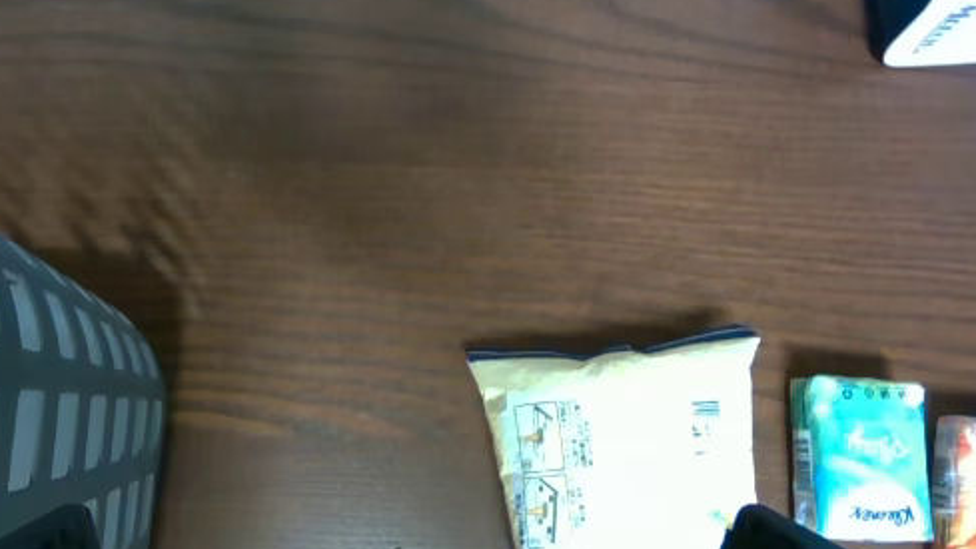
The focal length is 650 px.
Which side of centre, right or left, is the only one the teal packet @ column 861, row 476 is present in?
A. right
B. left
A
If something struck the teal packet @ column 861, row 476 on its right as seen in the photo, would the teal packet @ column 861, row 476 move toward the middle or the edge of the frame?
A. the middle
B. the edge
A
